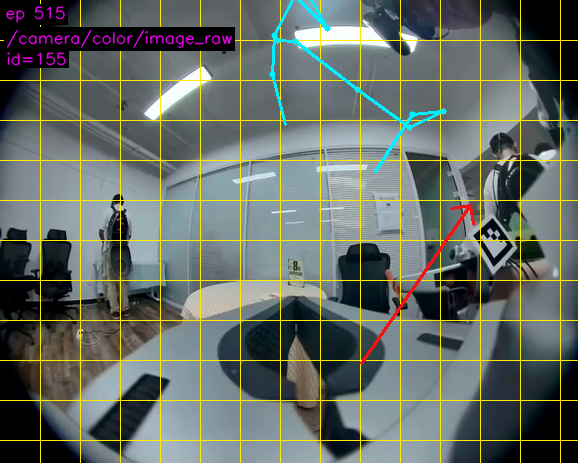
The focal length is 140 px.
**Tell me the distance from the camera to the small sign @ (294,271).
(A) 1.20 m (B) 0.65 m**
A

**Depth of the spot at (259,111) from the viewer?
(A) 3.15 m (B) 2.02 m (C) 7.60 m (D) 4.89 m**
B

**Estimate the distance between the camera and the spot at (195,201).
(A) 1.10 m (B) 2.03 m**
B

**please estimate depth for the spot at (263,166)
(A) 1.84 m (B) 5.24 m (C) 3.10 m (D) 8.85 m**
A

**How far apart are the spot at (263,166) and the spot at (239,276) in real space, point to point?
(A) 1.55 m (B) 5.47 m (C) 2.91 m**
A

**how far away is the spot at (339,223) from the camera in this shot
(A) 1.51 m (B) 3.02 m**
A

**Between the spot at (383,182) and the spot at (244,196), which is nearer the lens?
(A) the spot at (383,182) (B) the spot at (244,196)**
A

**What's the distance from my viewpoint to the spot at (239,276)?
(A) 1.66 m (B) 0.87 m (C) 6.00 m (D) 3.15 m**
A

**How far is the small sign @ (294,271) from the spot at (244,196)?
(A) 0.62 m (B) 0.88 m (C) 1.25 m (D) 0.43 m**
C

